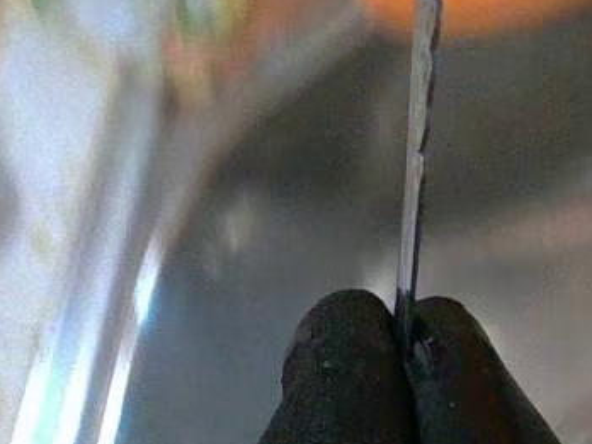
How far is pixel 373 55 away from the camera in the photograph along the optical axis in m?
0.28

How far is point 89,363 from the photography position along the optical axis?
405 millimetres

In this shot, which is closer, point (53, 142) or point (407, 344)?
point (407, 344)

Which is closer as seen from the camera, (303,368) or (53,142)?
(303,368)

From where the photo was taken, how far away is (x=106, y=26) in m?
0.37

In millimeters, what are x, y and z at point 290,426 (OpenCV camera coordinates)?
(-1, 20, 66)

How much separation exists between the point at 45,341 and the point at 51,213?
8.2 centimetres

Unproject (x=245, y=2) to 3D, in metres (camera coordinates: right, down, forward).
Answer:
(-0.027, -0.121, 0.389)

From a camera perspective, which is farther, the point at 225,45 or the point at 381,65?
the point at 225,45

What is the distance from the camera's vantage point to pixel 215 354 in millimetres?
381

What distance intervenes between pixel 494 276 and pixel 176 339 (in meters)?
0.18

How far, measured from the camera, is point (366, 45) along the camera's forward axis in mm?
279

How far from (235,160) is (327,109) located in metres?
0.07

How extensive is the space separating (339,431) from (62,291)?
40.7cm

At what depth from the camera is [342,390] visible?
0.07 m

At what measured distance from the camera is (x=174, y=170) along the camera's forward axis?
397 millimetres

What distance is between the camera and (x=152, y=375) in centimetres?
36.6
